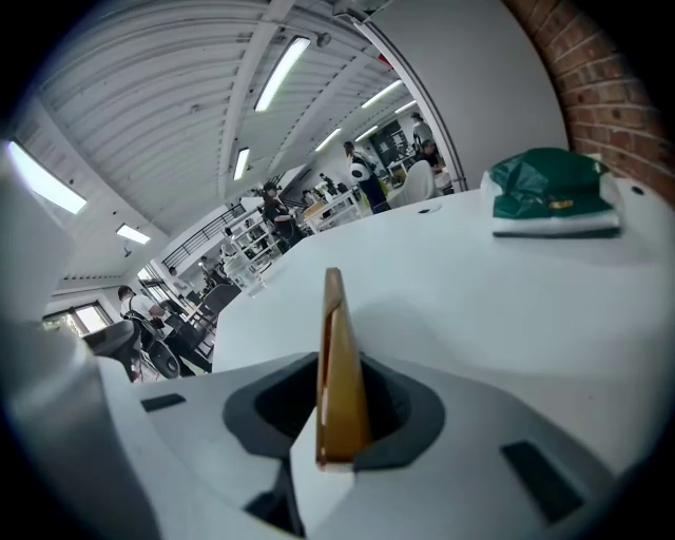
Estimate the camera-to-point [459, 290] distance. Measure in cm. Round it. It's 13 centimetres away.
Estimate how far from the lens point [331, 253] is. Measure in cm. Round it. Approximately 42 centimetres.
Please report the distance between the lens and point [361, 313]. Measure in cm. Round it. Somewhere near 19 centimetres.
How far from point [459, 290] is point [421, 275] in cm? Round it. Roughly 5 centimetres.
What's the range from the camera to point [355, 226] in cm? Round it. I'd estimate 52 centimetres.
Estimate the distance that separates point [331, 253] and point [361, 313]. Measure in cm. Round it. ~26 centimetres
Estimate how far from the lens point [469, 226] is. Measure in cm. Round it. Roughly 19 centimetres from the viewpoint.
